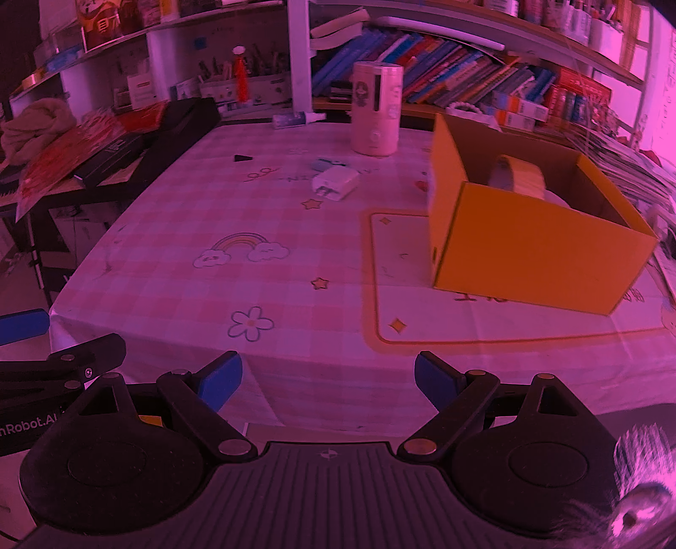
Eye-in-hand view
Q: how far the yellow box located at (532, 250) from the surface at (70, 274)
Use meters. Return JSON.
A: {"answer_m": 1.271}
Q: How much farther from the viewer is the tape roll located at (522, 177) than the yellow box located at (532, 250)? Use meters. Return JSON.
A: {"answer_m": 0.043}
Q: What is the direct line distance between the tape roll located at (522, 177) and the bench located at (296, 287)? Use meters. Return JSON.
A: {"answer_m": 0.264}
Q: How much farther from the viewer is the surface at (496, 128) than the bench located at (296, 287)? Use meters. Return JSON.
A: {"answer_m": 0.258}
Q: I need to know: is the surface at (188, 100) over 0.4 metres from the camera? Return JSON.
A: {"answer": true}
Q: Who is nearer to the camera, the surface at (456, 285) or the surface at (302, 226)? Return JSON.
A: {"answer": "surface at (456, 285)"}
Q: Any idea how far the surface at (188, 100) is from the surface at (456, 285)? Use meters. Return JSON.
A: {"answer_m": 0.746}
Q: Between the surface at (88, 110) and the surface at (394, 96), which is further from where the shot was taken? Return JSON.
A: {"answer": "surface at (88, 110)"}
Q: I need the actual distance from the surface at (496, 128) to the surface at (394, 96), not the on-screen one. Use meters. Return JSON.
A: {"answer_m": 0.284}
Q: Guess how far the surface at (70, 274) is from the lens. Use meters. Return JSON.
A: {"answer_m": 0.864}
